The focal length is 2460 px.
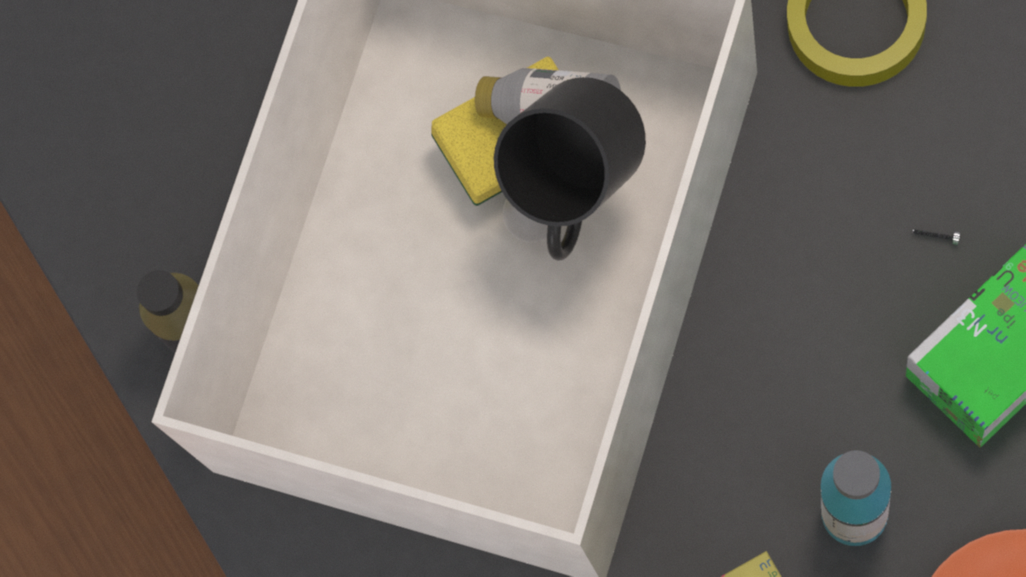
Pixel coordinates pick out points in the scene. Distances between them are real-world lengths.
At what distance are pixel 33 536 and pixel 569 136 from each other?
0.981 meters

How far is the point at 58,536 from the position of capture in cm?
247.4

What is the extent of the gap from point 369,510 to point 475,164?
261 mm

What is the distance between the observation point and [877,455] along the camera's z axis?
174.3cm

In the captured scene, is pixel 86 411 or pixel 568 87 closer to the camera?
pixel 568 87

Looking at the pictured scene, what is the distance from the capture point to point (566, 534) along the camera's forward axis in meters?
1.583

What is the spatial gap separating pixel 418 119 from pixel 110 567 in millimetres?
801

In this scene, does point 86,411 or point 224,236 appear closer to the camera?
point 224,236

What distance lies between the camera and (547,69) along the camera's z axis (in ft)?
5.910

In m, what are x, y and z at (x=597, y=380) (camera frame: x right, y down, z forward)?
(0.061, 0.067, 1.781)

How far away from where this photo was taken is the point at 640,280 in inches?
70.74

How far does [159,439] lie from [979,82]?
0.660 metres

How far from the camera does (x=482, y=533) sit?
5.481ft

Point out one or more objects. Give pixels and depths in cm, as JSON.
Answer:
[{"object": "bottle", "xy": [855, 498], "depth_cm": 160.0}]

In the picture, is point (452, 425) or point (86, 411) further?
point (86, 411)

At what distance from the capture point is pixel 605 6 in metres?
1.777

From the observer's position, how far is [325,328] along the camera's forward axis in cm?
181.8

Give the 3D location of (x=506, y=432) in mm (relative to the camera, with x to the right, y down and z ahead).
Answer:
(-5, 104, 1779)
